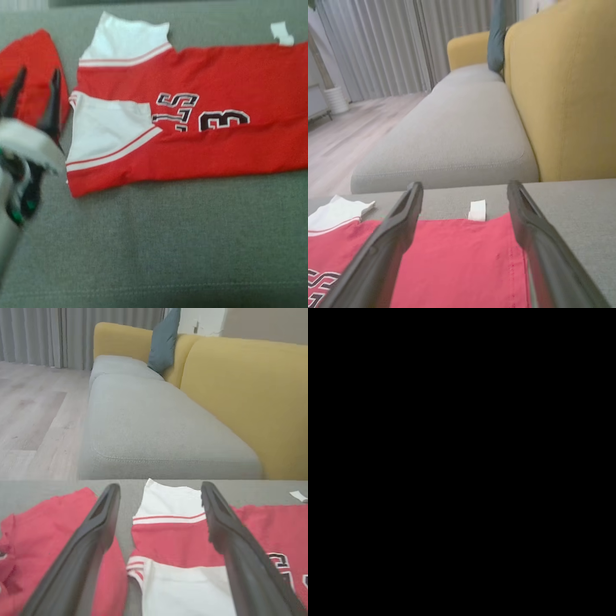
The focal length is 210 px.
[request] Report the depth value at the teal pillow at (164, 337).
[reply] The depth of the teal pillow at (164, 337) is 1.65 m.
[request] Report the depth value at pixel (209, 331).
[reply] The depth of pixel (209, 331) is 1.78 m.
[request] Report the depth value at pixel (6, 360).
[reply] The depth of pixel (6, 360) is 3.01 m.
